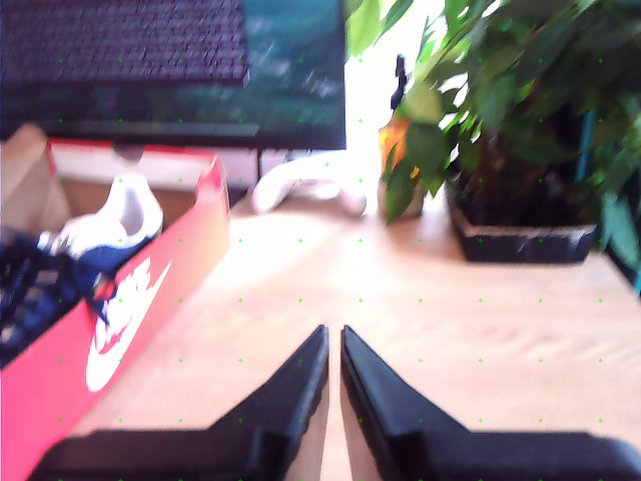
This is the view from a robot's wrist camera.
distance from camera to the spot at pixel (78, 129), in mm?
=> 536
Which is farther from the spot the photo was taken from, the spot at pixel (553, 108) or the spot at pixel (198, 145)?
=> spot at pixel (198, 145)
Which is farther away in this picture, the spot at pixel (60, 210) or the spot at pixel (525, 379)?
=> spot at pixel (60, 210)
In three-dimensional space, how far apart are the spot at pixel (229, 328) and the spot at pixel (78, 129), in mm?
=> 323
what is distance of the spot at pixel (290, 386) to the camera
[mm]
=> 93
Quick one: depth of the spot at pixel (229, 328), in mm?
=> 397
